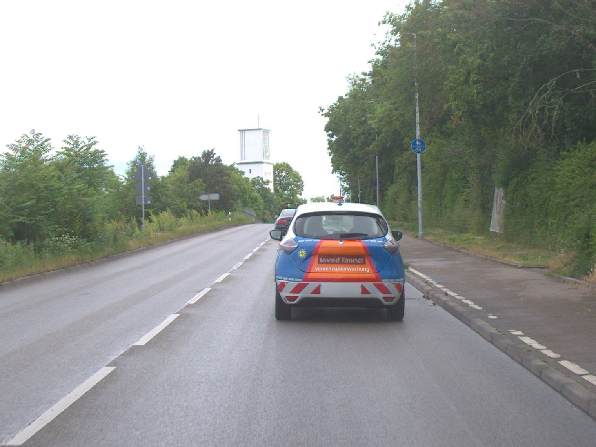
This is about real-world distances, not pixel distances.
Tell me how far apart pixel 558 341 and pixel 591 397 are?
3.95 m

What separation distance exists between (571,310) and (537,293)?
12.4 feet

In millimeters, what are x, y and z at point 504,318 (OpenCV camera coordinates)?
(2580, 1184, 16795)

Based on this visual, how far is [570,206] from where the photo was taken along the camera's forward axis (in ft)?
107

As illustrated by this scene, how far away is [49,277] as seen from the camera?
27.9 m

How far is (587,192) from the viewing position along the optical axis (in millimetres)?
30590

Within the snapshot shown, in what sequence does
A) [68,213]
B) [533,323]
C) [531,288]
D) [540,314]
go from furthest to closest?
[68,213] > [531,288] > [540,314] > [533,323]

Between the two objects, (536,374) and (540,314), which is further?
(540,314)

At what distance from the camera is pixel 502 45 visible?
121 ft

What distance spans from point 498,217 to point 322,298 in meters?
31.5

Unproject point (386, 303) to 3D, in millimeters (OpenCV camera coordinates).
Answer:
(1096, 976, 16575)

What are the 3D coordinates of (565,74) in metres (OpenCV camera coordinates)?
(6.98, -3.86, 35.05)

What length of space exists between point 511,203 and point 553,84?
7290 mm

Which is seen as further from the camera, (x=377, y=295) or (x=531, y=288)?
(x=531, y=288)

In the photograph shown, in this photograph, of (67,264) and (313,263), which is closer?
(313,263)

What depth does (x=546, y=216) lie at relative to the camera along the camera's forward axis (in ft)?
123

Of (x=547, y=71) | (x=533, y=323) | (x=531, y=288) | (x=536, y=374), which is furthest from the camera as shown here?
(x=547, y=71)

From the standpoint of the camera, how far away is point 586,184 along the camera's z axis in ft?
101

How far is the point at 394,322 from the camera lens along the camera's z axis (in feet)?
55.9

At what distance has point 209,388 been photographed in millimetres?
11041

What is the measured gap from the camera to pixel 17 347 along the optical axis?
47.1 ft

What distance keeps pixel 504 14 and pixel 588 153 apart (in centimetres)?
486

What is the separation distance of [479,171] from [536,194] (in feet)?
60.8
